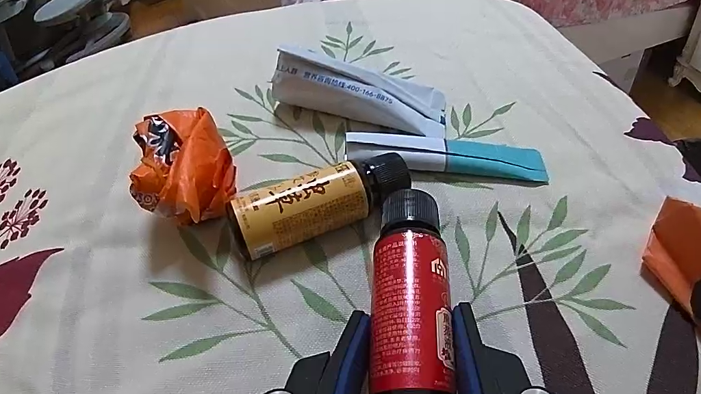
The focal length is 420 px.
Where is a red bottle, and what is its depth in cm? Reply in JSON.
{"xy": [413, 383], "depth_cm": 9.5}
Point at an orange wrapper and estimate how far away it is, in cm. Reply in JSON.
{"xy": [185, 179], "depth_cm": 13.0}
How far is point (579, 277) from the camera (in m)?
0.156
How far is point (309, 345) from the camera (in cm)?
13.2
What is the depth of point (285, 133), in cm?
20.4
